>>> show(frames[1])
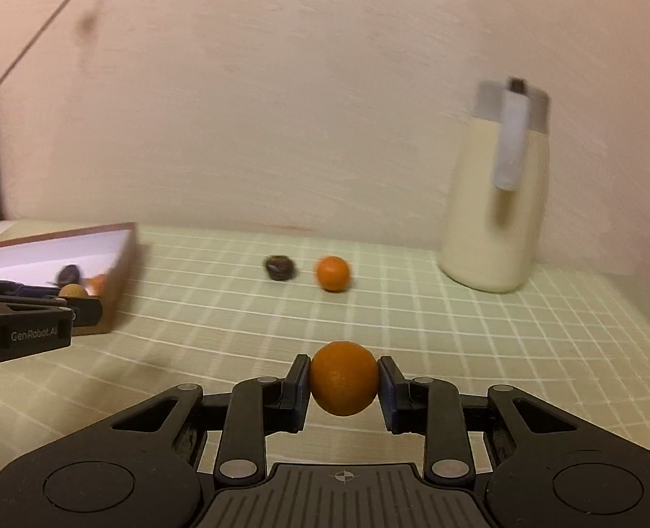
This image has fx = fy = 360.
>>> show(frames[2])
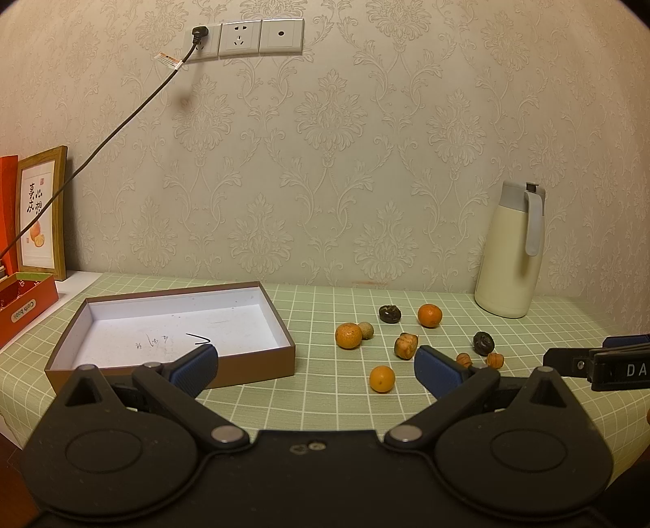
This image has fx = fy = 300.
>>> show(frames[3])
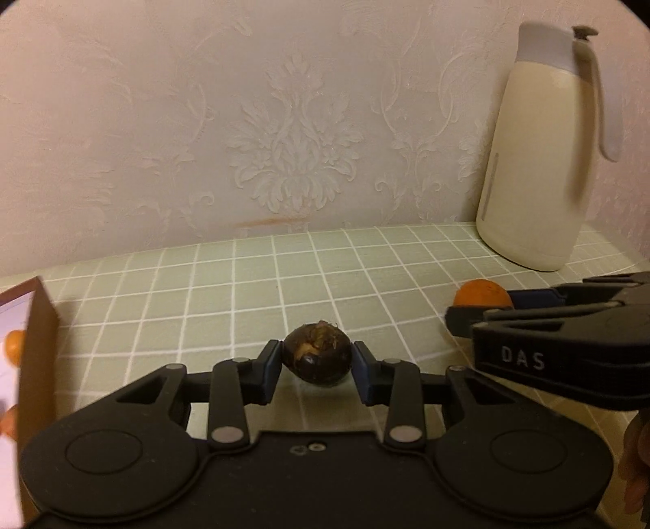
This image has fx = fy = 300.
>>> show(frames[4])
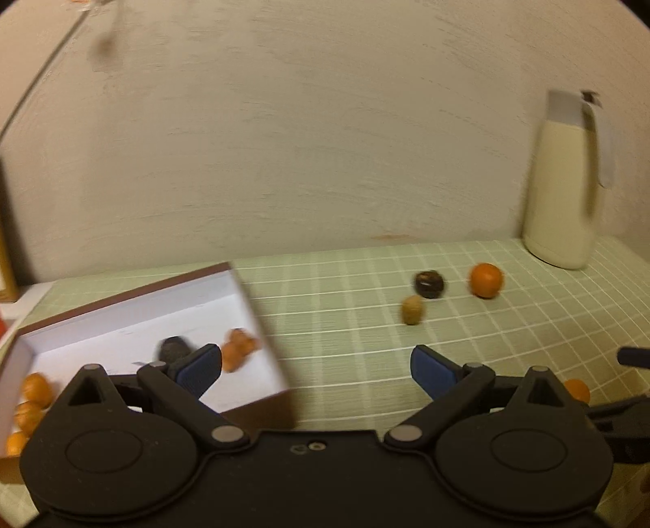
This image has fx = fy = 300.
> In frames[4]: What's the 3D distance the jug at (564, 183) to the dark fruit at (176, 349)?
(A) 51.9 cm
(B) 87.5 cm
(A) 51.9 cm
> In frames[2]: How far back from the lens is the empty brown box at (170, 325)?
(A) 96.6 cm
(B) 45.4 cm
(B) 45.4 cm
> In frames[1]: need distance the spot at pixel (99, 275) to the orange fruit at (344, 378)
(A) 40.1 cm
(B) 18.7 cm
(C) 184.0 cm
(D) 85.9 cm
(A) 40.1 cm
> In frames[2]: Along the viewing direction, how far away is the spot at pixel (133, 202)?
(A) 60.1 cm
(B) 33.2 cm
(A) 60.1 cm
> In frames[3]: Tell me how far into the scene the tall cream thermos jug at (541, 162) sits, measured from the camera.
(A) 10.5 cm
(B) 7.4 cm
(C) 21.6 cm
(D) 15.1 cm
(C) 21.6 cm
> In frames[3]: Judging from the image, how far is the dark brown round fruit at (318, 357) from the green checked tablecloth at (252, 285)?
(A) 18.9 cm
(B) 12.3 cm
(B) 12.3 cm
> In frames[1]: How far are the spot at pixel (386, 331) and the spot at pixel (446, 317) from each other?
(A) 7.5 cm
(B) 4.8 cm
(A) 7.5 cm
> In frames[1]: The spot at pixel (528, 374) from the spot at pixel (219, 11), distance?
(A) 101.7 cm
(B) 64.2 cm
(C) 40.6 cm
(B) 64.2 cm
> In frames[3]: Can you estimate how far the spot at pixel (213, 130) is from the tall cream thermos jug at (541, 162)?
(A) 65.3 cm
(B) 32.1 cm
(B) 32.1 cm
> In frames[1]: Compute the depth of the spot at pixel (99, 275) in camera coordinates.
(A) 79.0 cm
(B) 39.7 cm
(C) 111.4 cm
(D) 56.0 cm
(B) 39.7 cm
